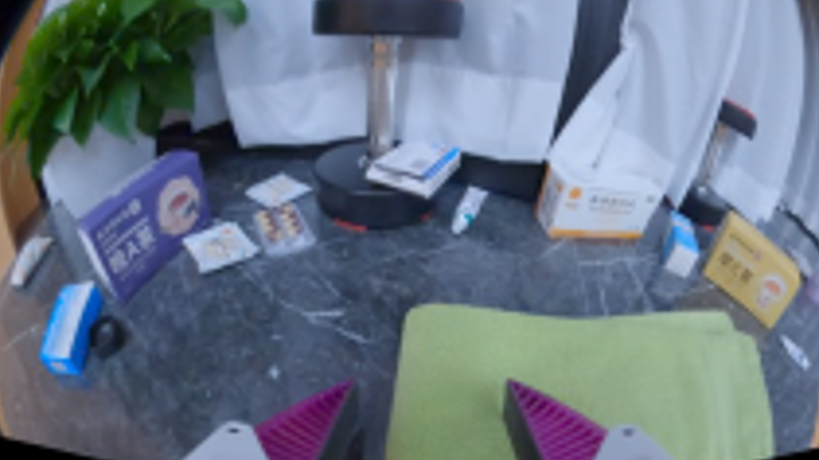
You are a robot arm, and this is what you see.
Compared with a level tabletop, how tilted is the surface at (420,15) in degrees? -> 87°
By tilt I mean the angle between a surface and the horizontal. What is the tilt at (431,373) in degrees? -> 5°
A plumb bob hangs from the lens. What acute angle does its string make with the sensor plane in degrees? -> 35°
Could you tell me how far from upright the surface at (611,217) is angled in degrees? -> 4°
